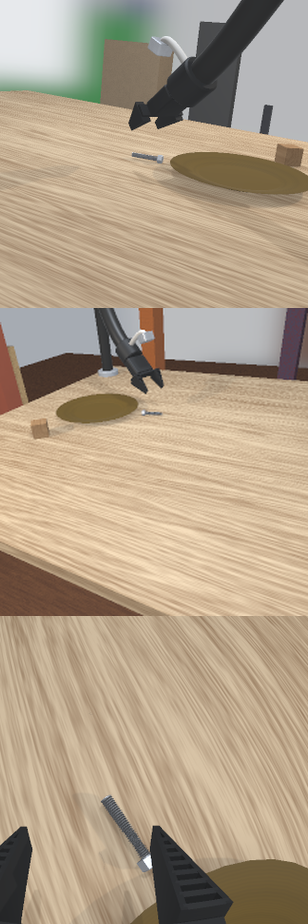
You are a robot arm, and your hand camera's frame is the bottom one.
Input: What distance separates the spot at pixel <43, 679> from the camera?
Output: approx. 241 mm
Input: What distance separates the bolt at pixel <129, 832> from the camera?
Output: approx. 195 mm
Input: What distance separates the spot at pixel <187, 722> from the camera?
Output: approx. 249 mm
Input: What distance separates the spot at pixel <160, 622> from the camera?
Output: approx. 293 mm
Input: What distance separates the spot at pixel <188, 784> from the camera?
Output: approx. 228 mm
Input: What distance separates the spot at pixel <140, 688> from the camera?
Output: approx. 253 mm
